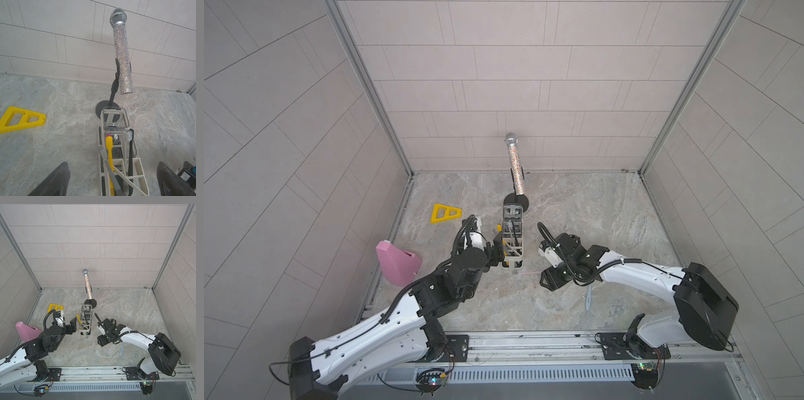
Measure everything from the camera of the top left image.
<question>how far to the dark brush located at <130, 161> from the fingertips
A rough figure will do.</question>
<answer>About 16 cm</answer>
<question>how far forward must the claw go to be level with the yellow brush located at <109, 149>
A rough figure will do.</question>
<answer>About 11 cm</answer>
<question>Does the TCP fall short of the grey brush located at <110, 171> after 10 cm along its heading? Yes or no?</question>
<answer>No</answer>
